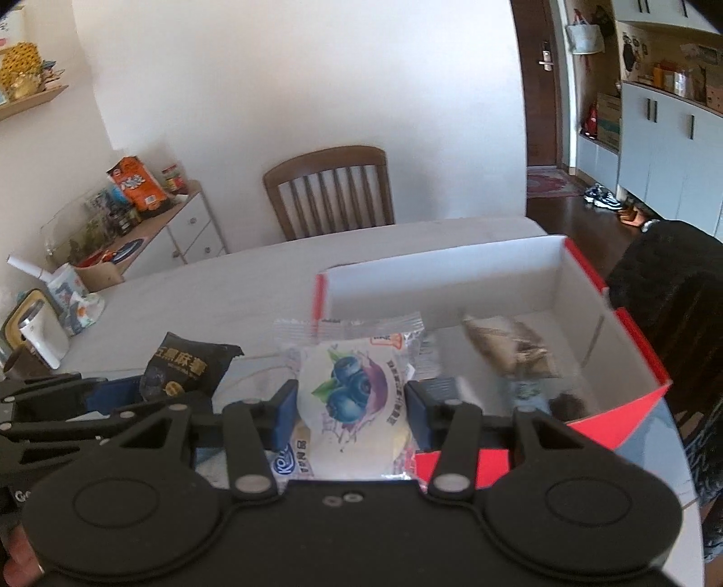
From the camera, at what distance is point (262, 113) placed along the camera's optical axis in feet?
3.371

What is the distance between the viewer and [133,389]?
156 millimetres

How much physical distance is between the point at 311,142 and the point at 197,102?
475 millimetres

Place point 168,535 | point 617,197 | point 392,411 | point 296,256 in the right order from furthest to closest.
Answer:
point 617,197 > point 296,256 > point 392,411 > point 168,535

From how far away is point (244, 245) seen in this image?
1389 mm

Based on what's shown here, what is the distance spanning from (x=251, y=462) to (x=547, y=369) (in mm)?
275

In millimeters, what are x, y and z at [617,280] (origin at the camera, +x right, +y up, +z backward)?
(576, 61, -571)

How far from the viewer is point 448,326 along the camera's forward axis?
39.9 cm

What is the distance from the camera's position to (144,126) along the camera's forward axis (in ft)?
3.298

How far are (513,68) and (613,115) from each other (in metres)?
1.556

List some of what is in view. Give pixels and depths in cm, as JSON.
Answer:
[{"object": "red box", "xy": [642, 347], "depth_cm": 19.3}, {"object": "blueberry pastry", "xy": [353, 396], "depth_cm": 12.7}]

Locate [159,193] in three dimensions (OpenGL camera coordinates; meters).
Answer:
(-0.702, 0.412, -1.008)

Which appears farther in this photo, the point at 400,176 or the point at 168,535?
the point at 400,176

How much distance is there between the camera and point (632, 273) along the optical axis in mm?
526

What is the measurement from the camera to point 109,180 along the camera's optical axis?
1024mm

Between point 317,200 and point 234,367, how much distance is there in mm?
943

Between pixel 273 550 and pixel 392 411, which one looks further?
pixel 392 411

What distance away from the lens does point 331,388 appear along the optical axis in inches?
5.09
